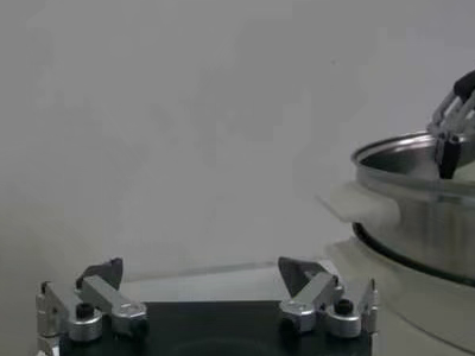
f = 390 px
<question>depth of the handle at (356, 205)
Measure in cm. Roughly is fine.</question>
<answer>Around 31 centimetres.</answer>
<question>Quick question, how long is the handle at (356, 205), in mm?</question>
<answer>Around 65 millimetres.</answer>
